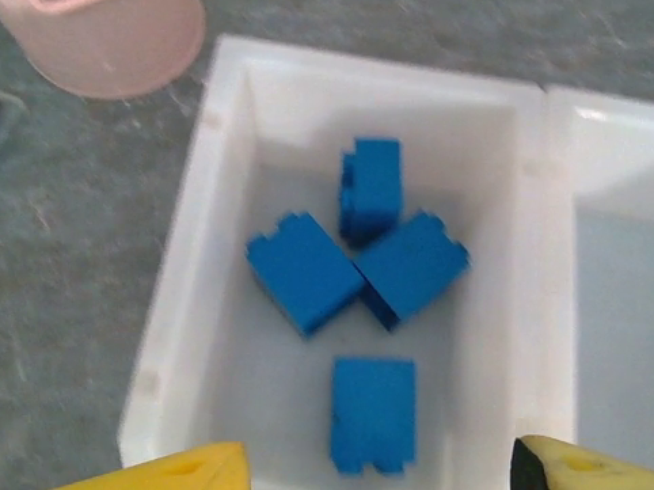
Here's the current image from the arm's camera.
Relative to the blue brick at <415, 261>, is the gripper on the right?
Answer: no
To land on the blue lego at <372, 388>, should the blue brick at <415, 261> move up or down on screen?
Answer: down
